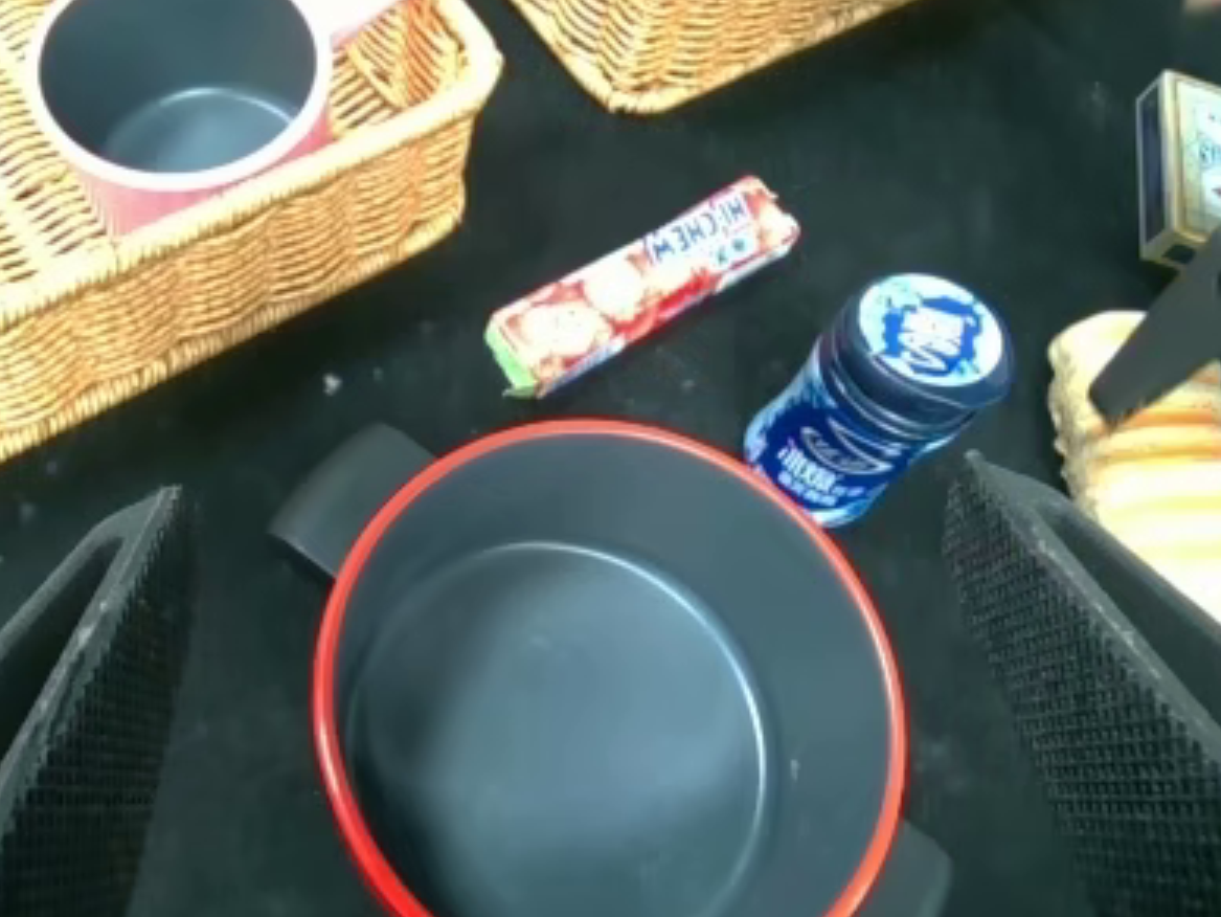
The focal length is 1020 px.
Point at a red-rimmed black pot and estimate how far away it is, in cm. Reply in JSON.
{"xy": [610, 708], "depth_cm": 30.8}
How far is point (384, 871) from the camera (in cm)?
22.1
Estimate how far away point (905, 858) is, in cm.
24.6
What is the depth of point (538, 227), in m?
0.376
